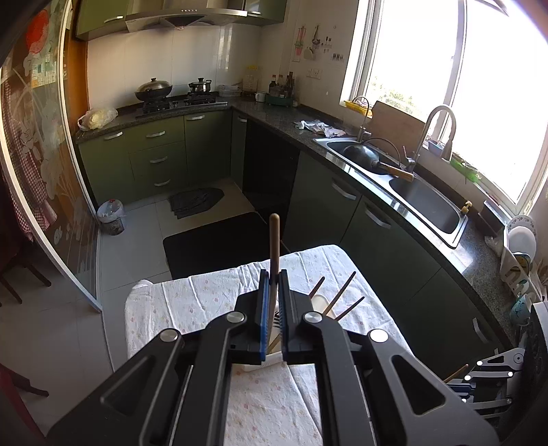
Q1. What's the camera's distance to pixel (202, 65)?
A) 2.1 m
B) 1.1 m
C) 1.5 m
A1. C)

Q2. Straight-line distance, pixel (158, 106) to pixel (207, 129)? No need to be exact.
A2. 0.5 m

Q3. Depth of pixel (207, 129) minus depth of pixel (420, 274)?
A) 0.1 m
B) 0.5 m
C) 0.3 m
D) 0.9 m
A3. D)

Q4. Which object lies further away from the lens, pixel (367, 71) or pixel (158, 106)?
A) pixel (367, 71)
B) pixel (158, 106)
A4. B)

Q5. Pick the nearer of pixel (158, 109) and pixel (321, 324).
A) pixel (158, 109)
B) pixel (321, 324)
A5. B)

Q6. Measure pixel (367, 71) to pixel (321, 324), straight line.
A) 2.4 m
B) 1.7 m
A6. B)

